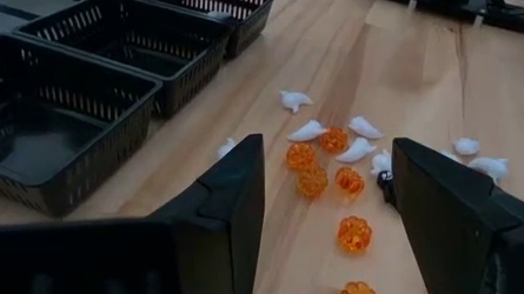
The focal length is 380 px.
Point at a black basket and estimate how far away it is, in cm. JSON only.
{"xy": [41, 112], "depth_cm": 31.3}
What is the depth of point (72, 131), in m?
0.301
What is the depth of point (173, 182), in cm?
27.3
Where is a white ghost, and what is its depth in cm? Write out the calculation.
Pixel: (360, 125)
Opposite edges: (351, 119), (379, 138)
Size in pixels = sqrt((379 - 351)**2 + (138 - 119)**2) = 34 px
Actual size ~ 3.1 cm
Distance = focal length * actual size / size in pixels = 380 * 3.1 / 34 = 34.6 cm
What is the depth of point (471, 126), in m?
0.375
